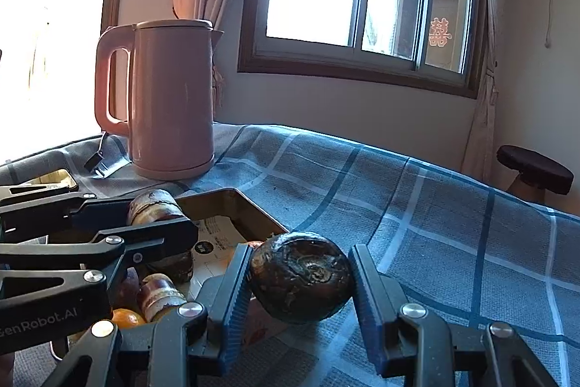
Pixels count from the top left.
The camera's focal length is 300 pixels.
1. How wide is the dark round fruit at x=299, y=278, so I know how far to open the claw?
37mm
2. dist the pink kettle at x=168, y=129 to the lid at x=154, y=22?
153mm
